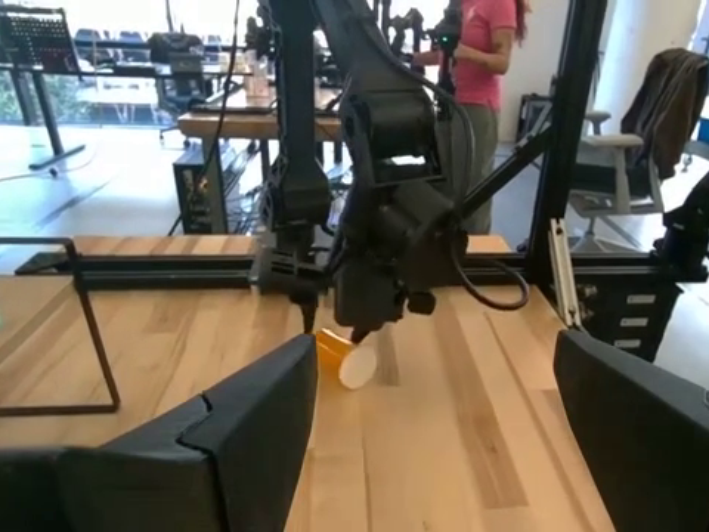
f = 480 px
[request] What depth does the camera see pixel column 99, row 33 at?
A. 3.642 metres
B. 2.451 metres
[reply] A.
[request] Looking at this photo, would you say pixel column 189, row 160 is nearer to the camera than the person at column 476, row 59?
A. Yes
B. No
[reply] B.
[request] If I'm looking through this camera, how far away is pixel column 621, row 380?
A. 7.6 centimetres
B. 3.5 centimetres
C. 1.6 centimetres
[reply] A.
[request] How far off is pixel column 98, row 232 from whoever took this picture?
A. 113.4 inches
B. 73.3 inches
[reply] A.
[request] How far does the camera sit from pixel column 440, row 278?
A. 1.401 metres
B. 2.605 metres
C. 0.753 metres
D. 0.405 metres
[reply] D.
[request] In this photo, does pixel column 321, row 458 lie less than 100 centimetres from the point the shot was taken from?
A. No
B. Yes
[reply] B.
